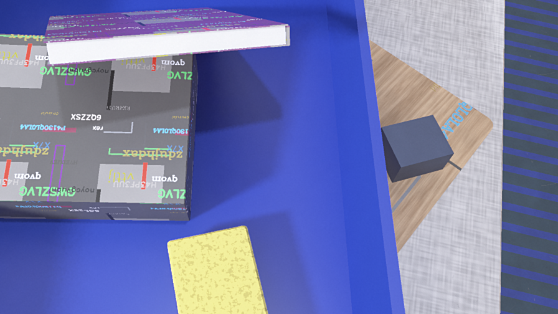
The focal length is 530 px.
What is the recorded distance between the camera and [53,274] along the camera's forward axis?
0.454 meters

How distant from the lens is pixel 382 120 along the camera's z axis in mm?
561

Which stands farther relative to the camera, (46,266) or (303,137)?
(303,137)

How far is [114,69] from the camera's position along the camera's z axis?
46.8 cm

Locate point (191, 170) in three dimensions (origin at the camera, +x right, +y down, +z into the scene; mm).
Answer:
(-80, 12, 488)

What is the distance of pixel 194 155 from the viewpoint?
0.521 meters

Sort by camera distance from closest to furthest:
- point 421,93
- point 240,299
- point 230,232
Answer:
point 240,299
point 230,232
point 421,93

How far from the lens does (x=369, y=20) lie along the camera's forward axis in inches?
24.96

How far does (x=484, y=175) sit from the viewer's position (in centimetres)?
54.0

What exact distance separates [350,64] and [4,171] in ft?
1.008

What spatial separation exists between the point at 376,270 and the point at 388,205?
47 mm

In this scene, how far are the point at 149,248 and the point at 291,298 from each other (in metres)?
0.131

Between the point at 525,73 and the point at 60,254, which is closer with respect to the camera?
the point at 60,254

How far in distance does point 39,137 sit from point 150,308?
0.551 feet

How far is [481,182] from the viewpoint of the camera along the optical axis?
53.6cm

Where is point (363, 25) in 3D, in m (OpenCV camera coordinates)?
(0.073, -0.115, 0.465)

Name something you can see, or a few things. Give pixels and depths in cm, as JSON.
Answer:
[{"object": "block", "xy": [415, 148], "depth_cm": 50.8}, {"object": "book", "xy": [156, 34], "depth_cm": 35.8}]

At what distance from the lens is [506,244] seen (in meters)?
1.372
